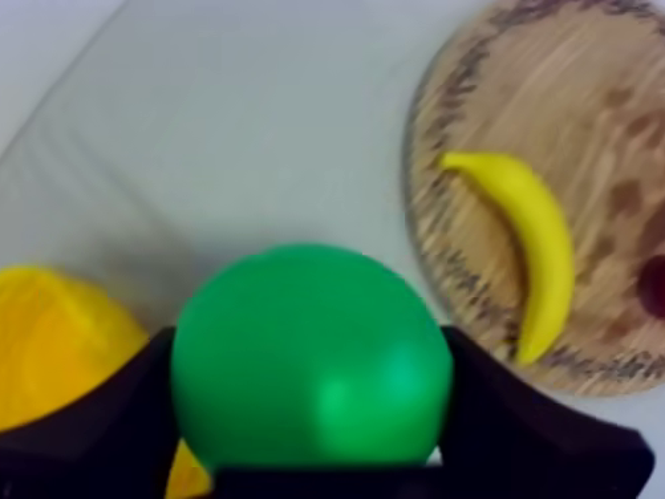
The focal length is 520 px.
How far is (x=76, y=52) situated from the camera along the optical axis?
15.41 inches

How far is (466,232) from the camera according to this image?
0.358 metres

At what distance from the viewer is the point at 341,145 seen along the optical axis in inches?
14.81

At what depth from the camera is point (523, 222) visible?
1.103ft

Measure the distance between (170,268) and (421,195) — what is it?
0.199 m

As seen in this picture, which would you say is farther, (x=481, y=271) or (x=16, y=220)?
(x=16, y=220)

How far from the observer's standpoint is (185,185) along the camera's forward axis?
15.25 inches

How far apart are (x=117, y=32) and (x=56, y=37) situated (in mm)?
56

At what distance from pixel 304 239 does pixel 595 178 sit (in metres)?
0.231

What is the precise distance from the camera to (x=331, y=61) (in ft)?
1.233

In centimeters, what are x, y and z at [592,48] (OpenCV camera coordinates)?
(21.1, -16.0, 35.2)

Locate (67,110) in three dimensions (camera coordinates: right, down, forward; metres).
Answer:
(-0.229, -0.122, 0.393)

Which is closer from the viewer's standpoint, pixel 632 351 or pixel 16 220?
pixel 632 351

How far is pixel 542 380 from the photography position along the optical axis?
0.358 m

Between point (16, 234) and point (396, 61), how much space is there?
359 millimetres

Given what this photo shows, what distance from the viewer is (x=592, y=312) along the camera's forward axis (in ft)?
1.175
